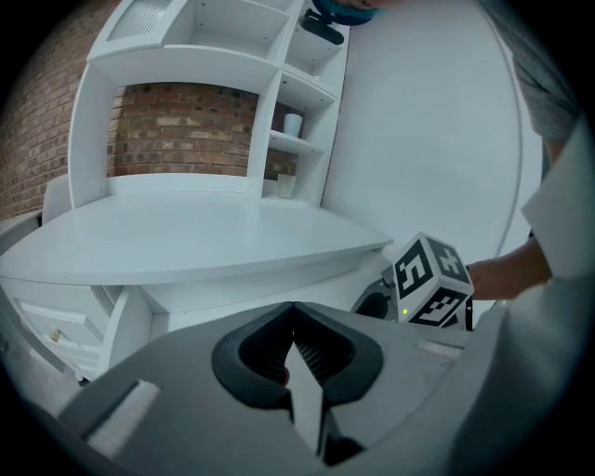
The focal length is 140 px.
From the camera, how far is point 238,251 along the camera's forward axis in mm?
179

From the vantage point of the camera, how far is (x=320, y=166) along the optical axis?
0.598 m

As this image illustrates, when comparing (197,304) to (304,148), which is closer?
(197,304)

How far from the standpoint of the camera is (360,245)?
0.910 ft

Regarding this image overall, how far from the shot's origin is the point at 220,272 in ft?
0.479

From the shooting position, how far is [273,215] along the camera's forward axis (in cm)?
37.1

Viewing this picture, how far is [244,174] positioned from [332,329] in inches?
32.46

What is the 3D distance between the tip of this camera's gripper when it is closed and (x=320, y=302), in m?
0.200

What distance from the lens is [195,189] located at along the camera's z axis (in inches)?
21.64

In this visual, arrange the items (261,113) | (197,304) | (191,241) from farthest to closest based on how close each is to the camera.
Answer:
(261,113) → (197,304) → (191,241)

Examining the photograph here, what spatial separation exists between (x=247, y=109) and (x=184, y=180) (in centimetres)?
49.2

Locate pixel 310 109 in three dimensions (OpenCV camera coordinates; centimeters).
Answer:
(6.9, -66.1, 58.4)

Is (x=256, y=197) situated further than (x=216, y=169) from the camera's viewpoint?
No

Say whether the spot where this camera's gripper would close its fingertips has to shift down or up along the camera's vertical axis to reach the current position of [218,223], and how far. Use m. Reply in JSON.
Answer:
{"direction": "up", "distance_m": 0.077}

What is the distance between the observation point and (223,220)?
10.53 inches

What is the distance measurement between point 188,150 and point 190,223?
59.5cm

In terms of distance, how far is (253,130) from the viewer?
54.1 cm

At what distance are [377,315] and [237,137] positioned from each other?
2.944 feet

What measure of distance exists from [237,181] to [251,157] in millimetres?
144

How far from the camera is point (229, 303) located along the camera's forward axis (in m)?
0.234

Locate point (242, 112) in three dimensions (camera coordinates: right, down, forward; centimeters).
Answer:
(-28.5, -64.8, 56.4)

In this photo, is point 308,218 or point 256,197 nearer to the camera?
point 308,218

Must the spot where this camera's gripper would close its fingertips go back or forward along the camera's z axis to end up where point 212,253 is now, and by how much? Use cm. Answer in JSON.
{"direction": "forward", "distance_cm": 5.1}

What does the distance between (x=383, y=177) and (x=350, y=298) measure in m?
0.687

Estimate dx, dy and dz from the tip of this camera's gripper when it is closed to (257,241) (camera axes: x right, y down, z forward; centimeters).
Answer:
(-6.9, -4.5, 10.6)

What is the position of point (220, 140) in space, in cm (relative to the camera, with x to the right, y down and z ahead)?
(-38.7, -48.4, 58.3)

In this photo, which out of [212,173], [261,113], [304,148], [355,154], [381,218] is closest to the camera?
[261,113]
